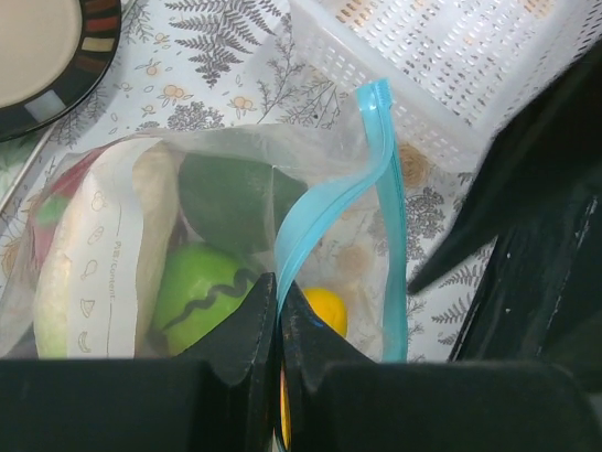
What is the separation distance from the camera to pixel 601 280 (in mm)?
429

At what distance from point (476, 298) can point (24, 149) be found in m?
0.40

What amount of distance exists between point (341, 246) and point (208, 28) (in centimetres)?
23.0

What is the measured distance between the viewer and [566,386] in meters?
0.03

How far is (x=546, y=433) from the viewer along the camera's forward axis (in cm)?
3.1

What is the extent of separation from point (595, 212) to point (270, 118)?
1.115 ft

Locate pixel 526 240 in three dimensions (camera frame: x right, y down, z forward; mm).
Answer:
(215, 14, 419)

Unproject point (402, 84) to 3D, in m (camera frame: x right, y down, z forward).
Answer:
(0.069, -0.097, 0.299)

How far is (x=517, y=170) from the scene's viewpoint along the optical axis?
13.2 cm

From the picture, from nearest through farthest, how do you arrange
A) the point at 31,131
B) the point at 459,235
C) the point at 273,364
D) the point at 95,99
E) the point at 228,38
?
the point at 273,364 < the point at 459,235 < the point at 31,131 < the point at 95,99 < the point at 228,38

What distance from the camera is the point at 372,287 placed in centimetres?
37.3

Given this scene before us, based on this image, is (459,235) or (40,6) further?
(40,6)

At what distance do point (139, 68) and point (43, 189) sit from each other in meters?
0.13

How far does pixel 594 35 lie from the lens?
16.24 inches

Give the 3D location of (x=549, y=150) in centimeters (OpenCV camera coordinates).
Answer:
(7.0, -2.1, 12.4)

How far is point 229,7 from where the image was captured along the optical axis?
399 millimetres

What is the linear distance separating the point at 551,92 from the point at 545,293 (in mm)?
348

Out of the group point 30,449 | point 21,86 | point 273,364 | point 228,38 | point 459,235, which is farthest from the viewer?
point 228,38

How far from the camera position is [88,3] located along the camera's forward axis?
13.47 inches

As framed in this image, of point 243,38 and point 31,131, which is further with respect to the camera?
point 243,38

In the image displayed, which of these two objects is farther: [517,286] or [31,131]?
[517,286]

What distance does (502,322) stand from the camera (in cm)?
39.5
